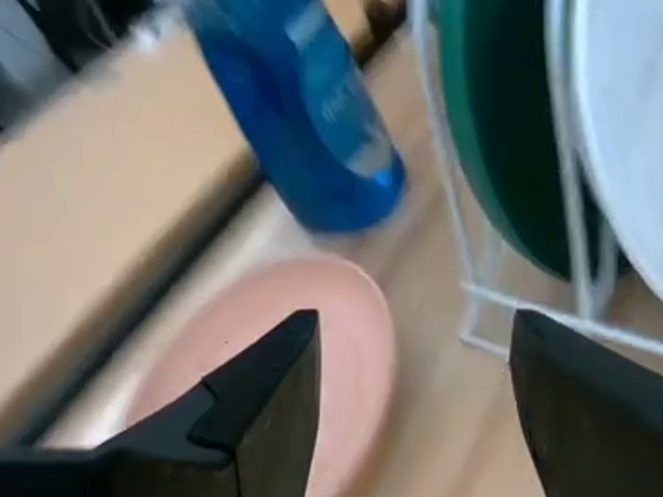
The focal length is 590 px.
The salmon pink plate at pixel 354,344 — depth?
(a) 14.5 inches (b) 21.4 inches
(a)
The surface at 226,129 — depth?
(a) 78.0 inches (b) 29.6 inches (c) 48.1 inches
(b)
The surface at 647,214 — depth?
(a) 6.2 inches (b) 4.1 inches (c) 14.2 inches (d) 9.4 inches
(d)
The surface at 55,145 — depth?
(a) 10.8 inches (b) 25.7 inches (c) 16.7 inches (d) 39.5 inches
(d)
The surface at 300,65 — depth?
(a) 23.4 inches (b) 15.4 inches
(b)
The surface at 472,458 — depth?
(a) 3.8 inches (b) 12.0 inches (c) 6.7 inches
(b)
